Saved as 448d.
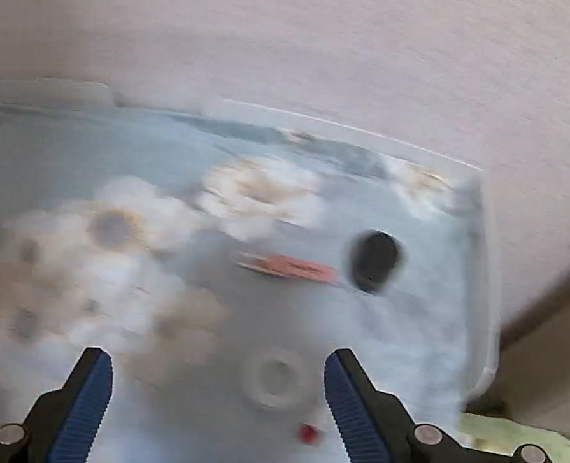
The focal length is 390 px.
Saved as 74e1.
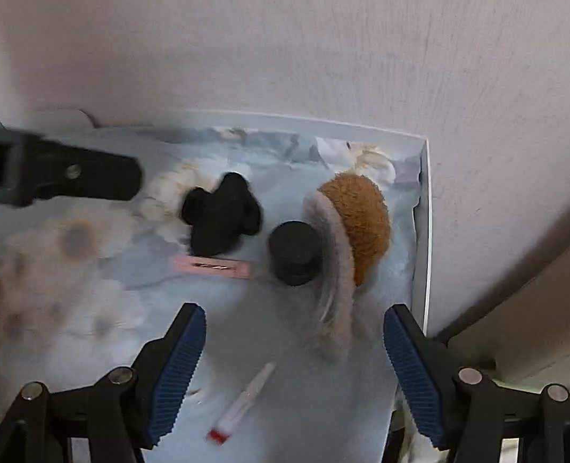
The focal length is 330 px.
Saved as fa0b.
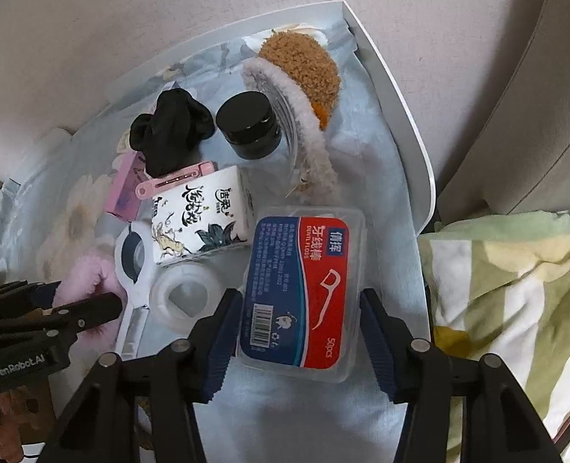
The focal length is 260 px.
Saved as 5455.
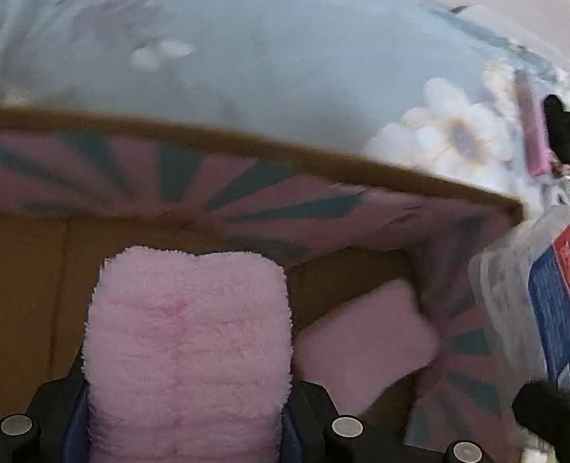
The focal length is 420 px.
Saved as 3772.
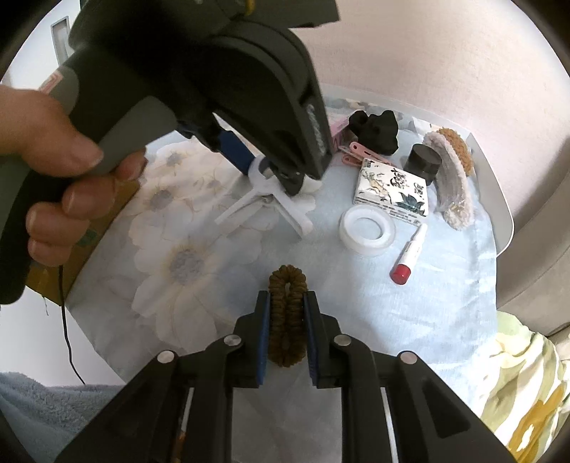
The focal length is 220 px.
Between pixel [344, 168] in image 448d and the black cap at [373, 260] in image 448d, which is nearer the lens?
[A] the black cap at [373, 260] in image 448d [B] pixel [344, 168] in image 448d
[A]
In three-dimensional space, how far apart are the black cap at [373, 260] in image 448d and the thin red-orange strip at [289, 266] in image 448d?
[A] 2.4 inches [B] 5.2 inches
[A]
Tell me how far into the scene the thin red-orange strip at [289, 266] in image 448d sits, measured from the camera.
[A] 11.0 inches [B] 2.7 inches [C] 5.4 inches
[A]
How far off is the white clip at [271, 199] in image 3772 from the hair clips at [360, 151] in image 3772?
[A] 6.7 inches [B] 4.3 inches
[B]
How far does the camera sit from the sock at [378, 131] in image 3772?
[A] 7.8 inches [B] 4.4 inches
[A]
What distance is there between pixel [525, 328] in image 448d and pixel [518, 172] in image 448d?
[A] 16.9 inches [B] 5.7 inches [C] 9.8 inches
[C]
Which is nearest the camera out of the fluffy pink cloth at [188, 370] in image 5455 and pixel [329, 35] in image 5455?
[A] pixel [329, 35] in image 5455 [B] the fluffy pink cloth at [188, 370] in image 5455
[B]
